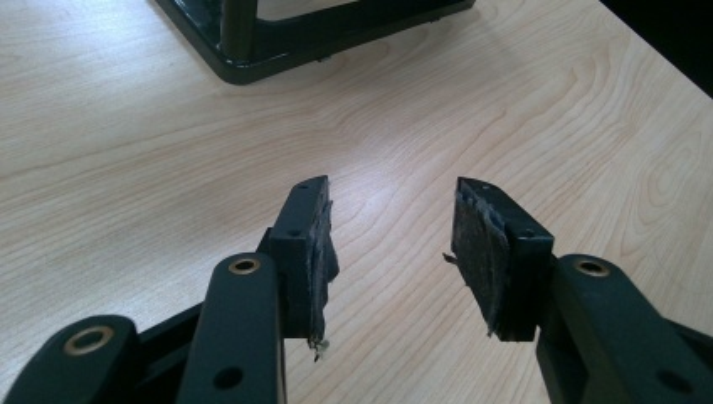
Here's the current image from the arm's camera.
Operator: Depth estimate for the spot at pixel x=409, y=74, please. Report lengths in cm.
Robot: It's roughly 26.5 centimeters from the lens.
Operator: Depth estimate for the spot at pixel x=555, y=265, please. Report lengths in cm.
Robot: It's roughly 7.2 centimeters from the lens.
Operator: Depth estimate for the spot at pixel x=587, y=79, please. Report lengths in cm.
Robot: It's roughly 35.5 centimeters from the lens.
Operator: Depth estimate for the spot at pixel x=426, y=108, please. Report lengths in cm.
Robot: It's roughly 25.3 centimeters from the lens.
Operator: Depth estimate for the spot at pixel x=306, y=356, please. Report lengths in cm.
Robot: It's roughly 15.1 centimeters from the lens.
